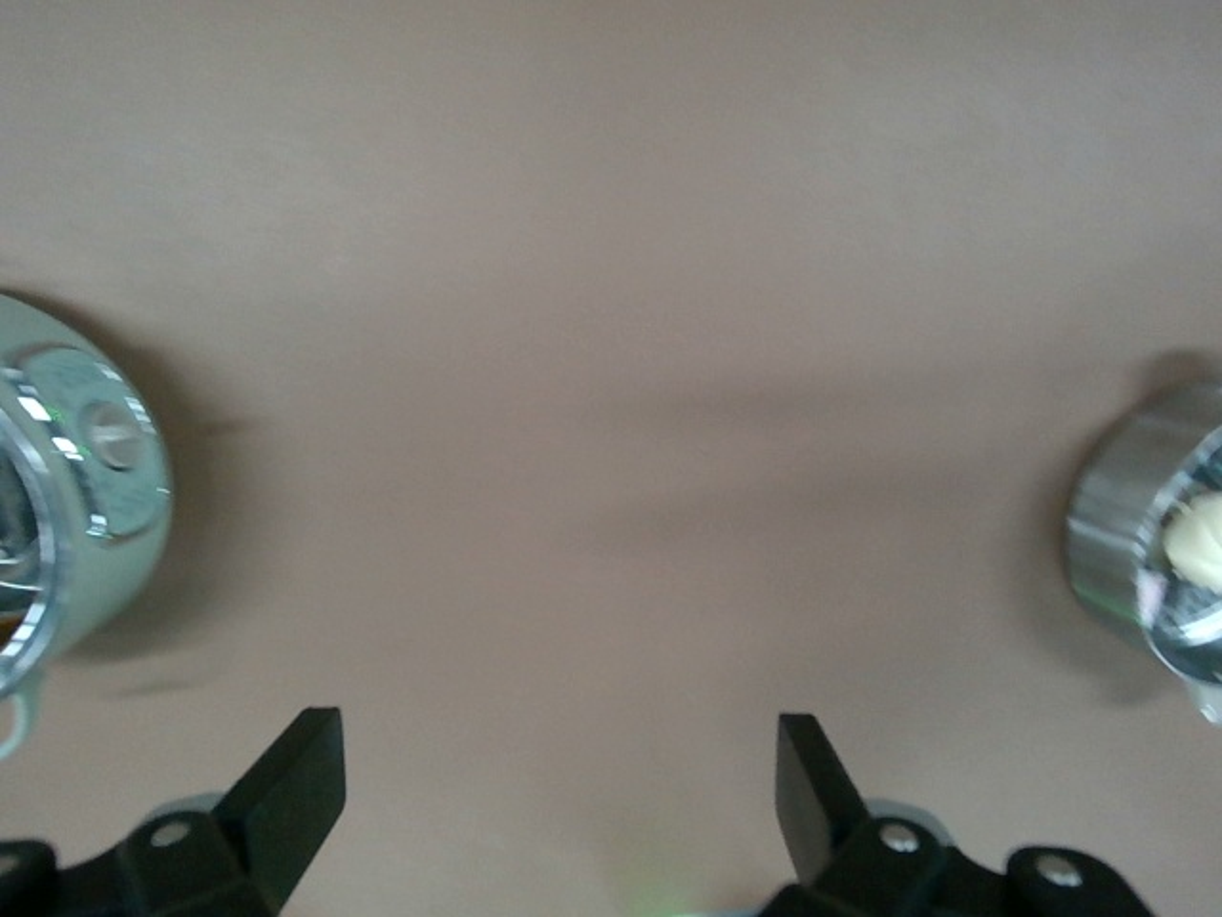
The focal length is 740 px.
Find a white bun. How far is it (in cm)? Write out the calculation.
Position in the image: (1196, 541)
Opposite edges: (1191, 503), (1191, 581)
Size in pixels = 581 - 503 = 78 px
Physical size ≈ 6.5 cm
Depth = focal length * physical size / size in pixels = 740 * 6.5 / 78 = 61.7 cm
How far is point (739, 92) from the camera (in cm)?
50.0
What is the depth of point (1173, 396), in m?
0.584
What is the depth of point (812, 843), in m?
0.122
